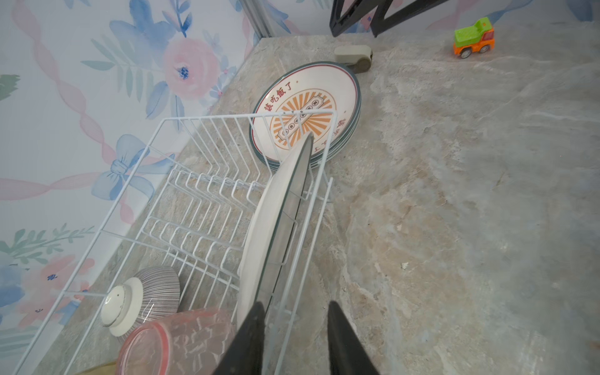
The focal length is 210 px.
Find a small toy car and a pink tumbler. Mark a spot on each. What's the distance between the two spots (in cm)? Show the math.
Small toy car: pixel (473, 38), depth ≈ 29.7 cm
Pink tumbler: pixel (180, 344), depth ≈ 20.6 cm
Offset in the image plane ≈ 50.0 cm
Depth offset = 29.7 - 20.6 = 9.1 cm
Straight-line distance = sqrt(offset in the image plane^2 + depth offset^2) = sqrt(50.0^2 + 9.1^2) = 50.8 cm
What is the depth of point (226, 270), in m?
0.327
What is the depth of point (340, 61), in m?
0.381
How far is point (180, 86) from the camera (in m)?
0.510
